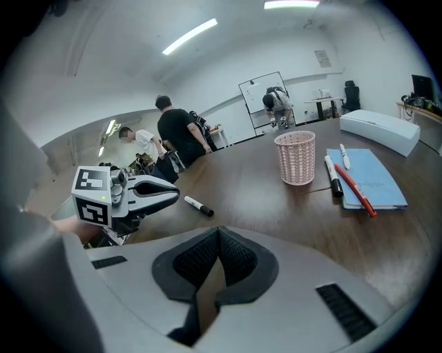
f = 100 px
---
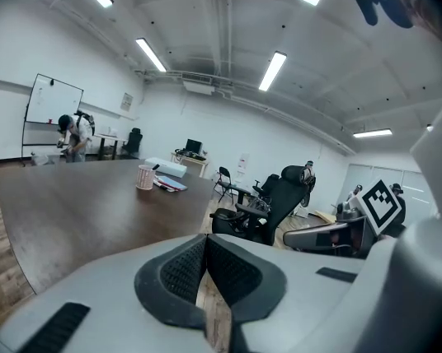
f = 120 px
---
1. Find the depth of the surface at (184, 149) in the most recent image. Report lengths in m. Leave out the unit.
3.31
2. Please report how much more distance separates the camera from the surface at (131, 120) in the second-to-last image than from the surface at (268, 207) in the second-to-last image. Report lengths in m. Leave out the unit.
2.30
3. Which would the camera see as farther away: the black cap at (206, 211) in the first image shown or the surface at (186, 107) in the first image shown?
surface at (186, 107) in the first image shown
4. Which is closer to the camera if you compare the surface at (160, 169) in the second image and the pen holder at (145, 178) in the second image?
pen holder at (145, 178) in the second image
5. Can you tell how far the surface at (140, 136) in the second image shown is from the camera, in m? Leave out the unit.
3.79
